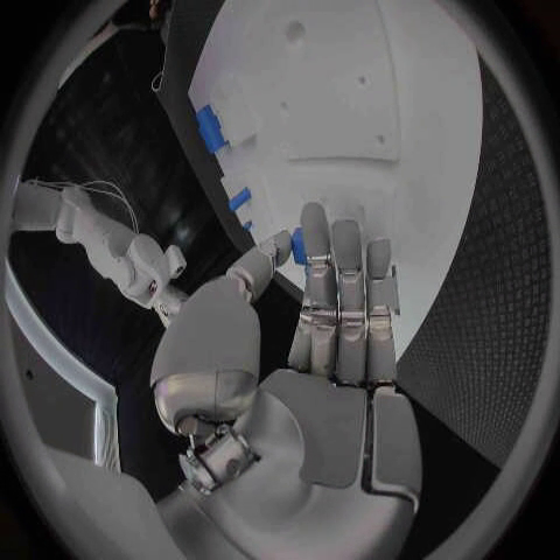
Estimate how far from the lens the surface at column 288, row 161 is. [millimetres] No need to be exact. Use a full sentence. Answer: The distance from the camera to the surface at column 288, row 161 is 152 mm.
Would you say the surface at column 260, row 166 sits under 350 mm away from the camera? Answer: yes
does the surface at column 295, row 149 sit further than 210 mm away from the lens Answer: no
